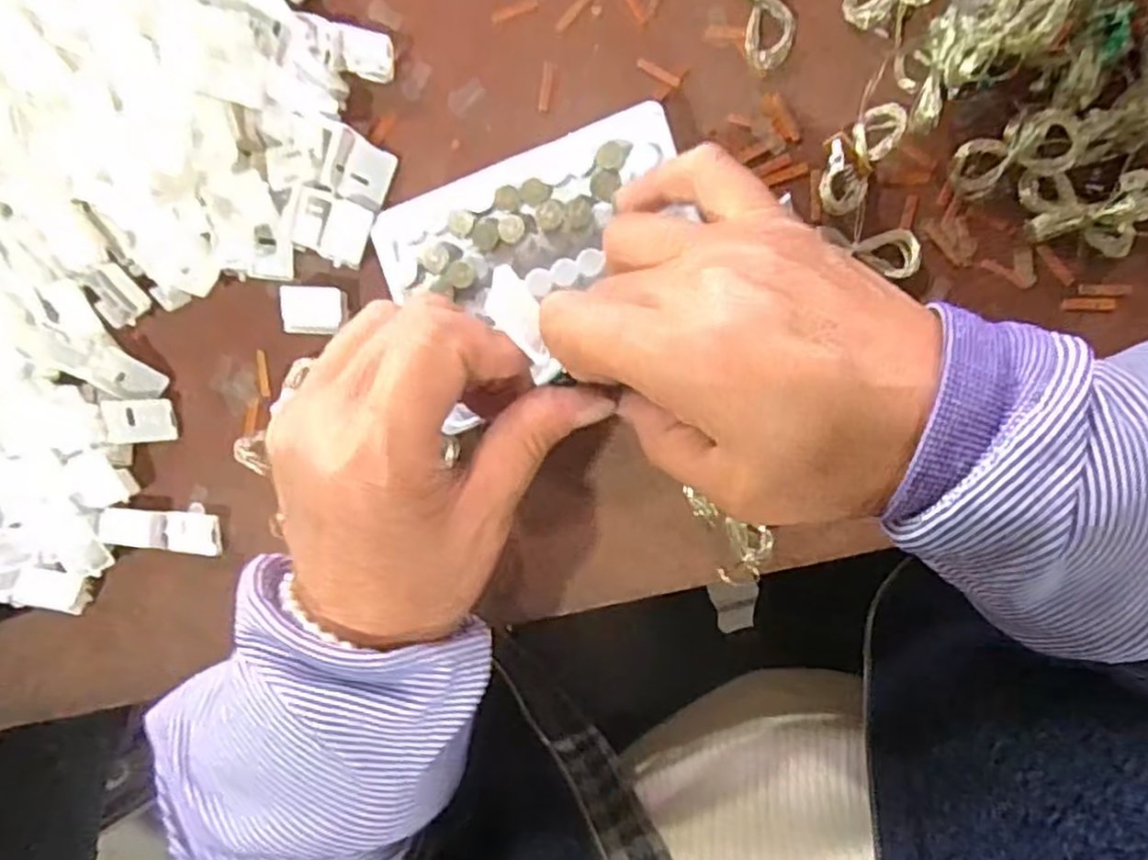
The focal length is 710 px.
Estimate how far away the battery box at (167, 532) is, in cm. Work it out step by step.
Endpoints: (97, 522), (221, 535)
Physical size: about 6.0 cm
Size in the image = sqrt((221 - 97)^2 + (535 - 522)^2) = 125 px
Depth = focal length * physical size / size in the image = 710 * 6.0 / 125 = 34.1 cm
